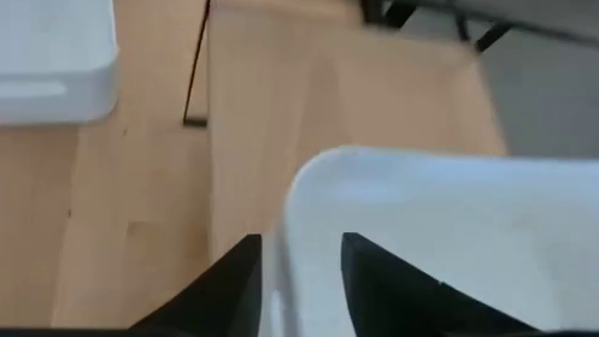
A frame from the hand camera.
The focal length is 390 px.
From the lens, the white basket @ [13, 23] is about 0.341 m away.
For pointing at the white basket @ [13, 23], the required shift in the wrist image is up.
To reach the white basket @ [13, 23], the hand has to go left.
